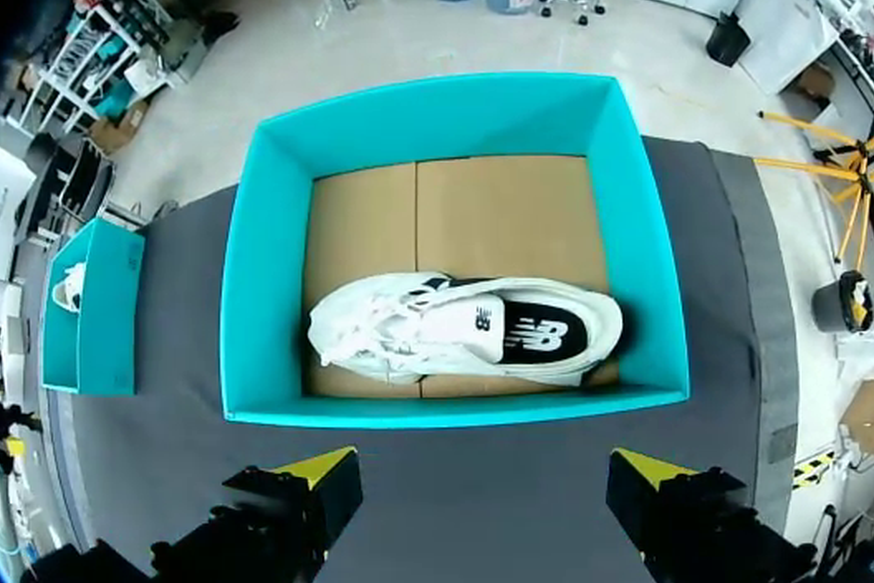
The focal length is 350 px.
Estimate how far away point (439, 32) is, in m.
1.35
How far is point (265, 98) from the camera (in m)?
1.34
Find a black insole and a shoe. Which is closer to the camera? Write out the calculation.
Black insole: pixel (543, 333), depth ≈ 31.3 cm
Shoe: pixel (388, 327), depth ≈ 28.3 cm
Depths: 28.3 < 31.3
Answer: shoe
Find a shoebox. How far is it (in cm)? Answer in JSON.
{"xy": [523, 164], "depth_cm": 38.4}
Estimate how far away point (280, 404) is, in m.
0.28
